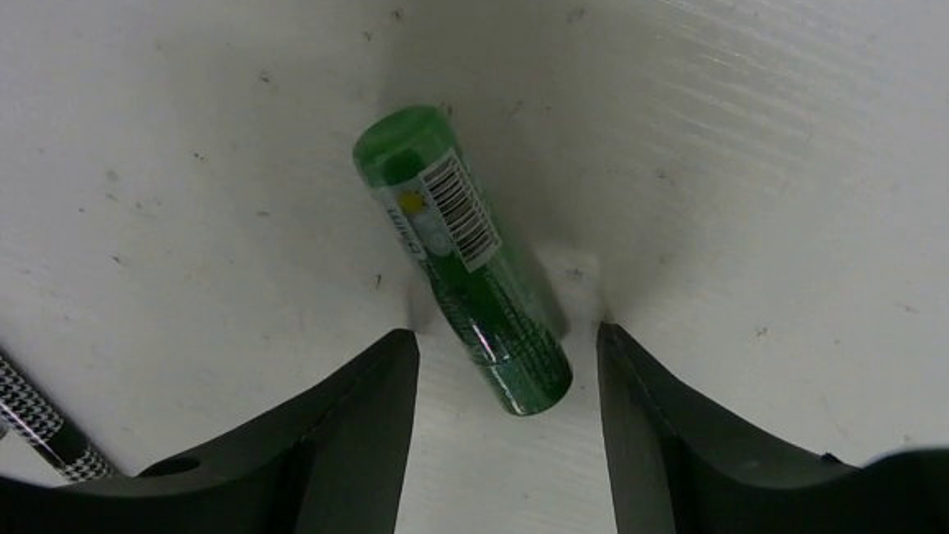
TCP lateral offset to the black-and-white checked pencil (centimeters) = left 13.1
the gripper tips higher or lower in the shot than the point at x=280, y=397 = higher
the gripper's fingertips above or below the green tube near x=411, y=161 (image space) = below
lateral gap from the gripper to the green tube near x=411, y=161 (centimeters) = left 1.5
